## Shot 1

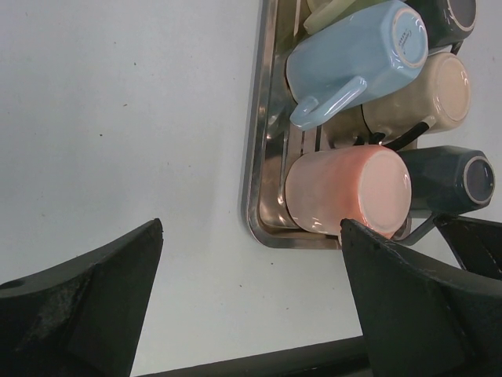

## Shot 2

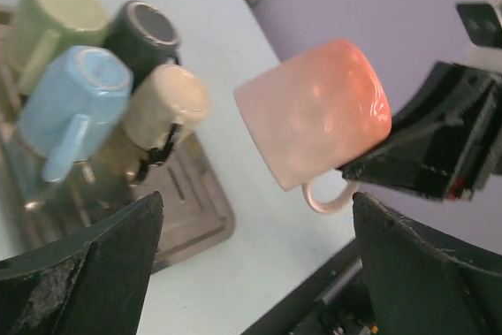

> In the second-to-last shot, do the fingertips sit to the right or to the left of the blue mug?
left
